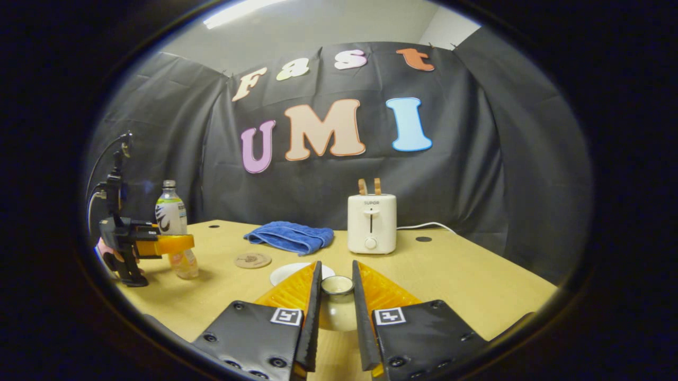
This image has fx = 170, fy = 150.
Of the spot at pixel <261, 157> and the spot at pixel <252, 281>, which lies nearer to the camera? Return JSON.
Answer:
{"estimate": "spot at pixel <252, 281>"}
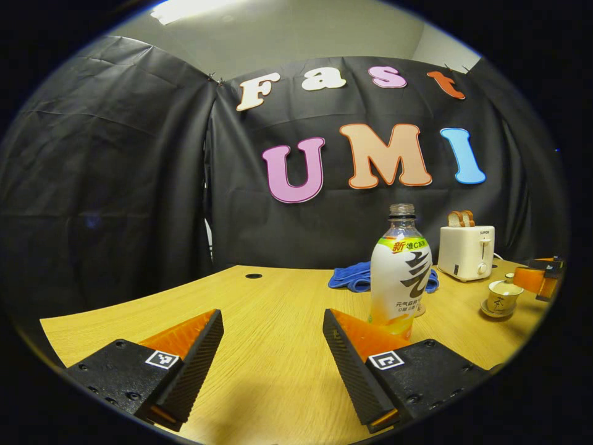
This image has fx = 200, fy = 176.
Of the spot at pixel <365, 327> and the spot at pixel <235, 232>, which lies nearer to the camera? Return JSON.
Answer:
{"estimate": "spot at pixel <365, 327>"}
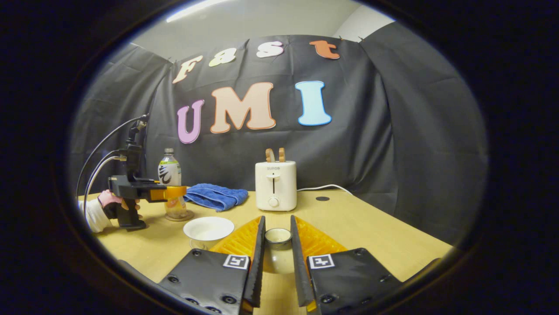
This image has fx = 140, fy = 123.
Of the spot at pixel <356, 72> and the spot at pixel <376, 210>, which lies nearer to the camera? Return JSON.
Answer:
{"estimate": "spot at pixel <376, 210>"}
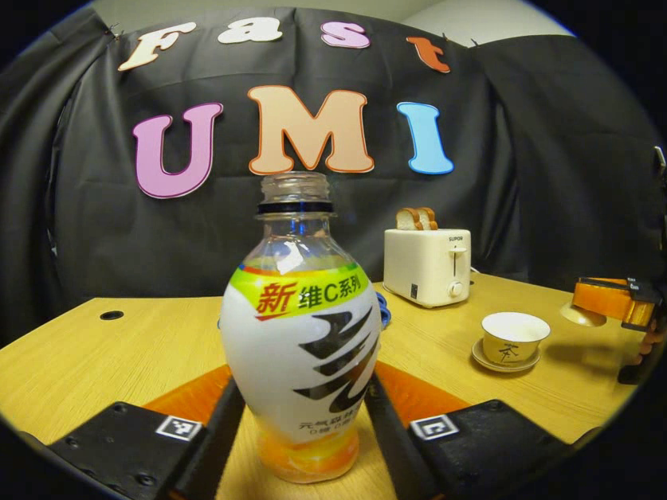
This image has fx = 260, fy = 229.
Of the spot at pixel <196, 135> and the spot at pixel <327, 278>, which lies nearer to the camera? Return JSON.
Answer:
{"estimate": "spot at pixel <327, 278>"}
